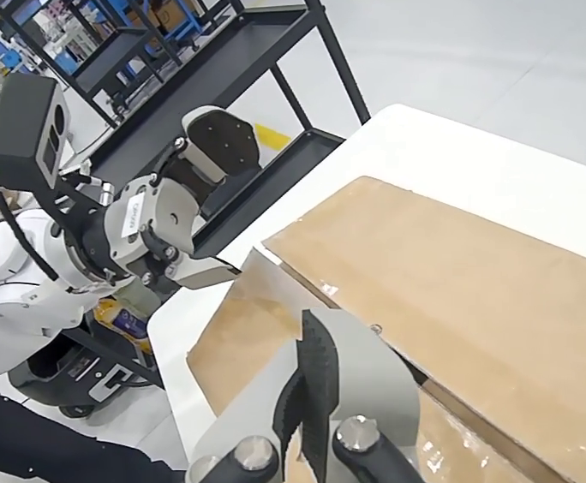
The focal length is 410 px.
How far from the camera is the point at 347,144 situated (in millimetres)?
774

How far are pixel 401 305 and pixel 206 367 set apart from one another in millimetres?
178

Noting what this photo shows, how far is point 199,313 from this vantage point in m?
0.658

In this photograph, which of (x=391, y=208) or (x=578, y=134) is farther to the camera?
(x=578, y=134)

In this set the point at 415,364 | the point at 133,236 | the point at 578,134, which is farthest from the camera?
the point at 578,134

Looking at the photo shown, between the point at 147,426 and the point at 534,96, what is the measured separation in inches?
69.99

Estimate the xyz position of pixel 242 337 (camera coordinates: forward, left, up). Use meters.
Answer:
(0.341, 0.046, -0.084)

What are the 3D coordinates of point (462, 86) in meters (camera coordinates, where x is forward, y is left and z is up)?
(1.783, -0.678, 0.620)

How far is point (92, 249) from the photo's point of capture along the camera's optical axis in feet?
1.164

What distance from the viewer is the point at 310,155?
4.147 ft

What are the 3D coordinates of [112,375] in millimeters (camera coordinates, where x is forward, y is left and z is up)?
(1388, 627, -467)

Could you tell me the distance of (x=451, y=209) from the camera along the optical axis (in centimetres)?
32.1

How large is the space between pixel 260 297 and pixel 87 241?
5.85 inches

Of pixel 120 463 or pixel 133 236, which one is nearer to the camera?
pixel 133 236

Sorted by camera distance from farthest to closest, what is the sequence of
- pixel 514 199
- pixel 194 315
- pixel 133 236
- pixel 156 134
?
pixel 156 134 → pixel 194 315 → pixel 514 199 → pixel 133 236

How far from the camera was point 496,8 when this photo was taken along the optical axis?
6.694 ft

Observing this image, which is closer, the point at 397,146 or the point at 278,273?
the point at 278,273

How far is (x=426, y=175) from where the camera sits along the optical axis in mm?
610

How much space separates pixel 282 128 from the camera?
2223mm

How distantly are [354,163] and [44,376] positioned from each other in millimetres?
1202

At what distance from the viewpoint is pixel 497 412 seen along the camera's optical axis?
193 mm

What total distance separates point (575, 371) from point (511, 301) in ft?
0.180

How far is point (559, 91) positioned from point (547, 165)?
1.224 metres
